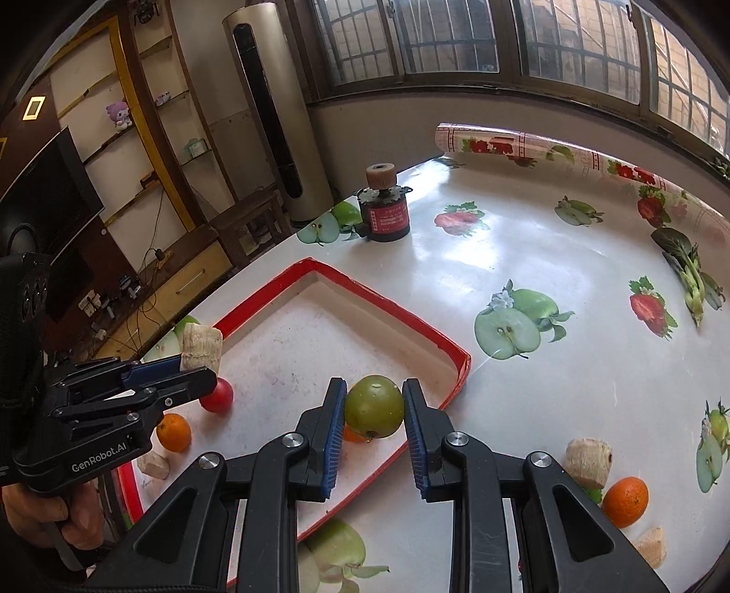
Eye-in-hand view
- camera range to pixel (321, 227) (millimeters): 358
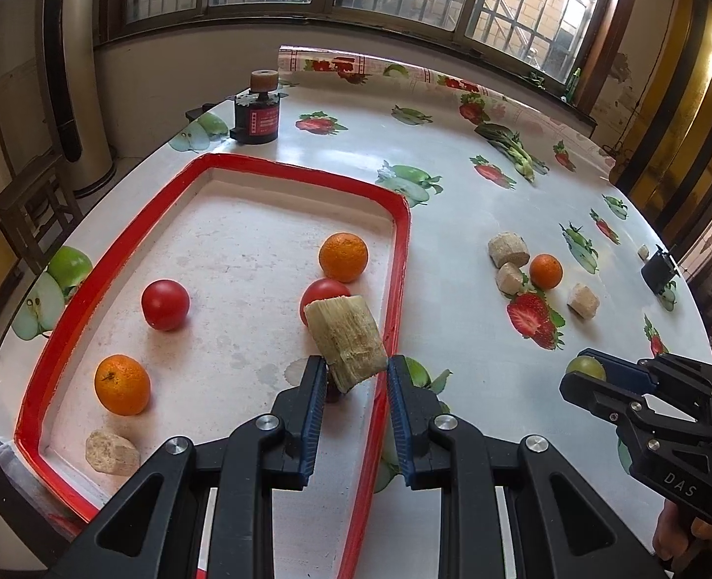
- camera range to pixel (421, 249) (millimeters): 265
